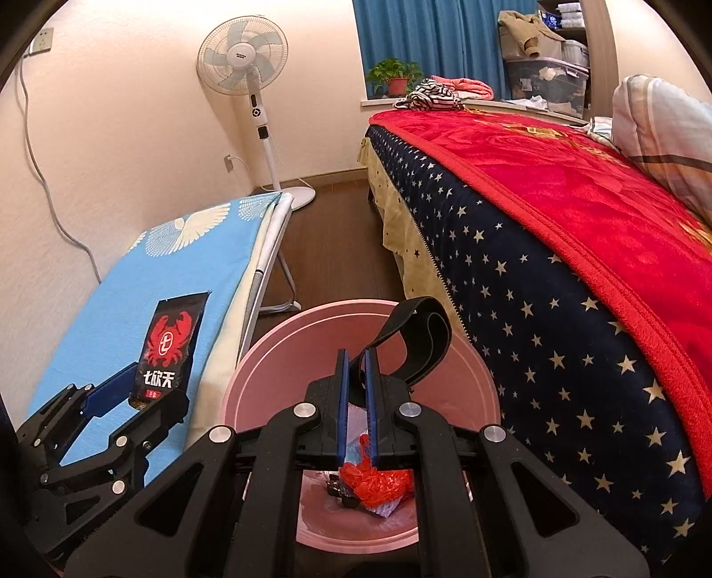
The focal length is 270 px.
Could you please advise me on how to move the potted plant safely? Hold it by the pot rather than the leaves, and keep it upright so the soil doesn't spill.
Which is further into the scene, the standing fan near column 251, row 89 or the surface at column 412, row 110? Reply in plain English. Of the standing fan near column 251, row 89 and the surface at column 412, row 110, the one sitting further away is the standing fan near column 251, row 89.
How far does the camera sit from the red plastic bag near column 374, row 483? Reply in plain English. The red plastic bag near column 374, row 483 is at a depth of 270 millimetres.
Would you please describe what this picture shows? A bedroom seen from a gripper's camera, with a black strap held over a pink bin, a bed with a red cover on the right, a blue-covered table on the left and a standing fan in the background.
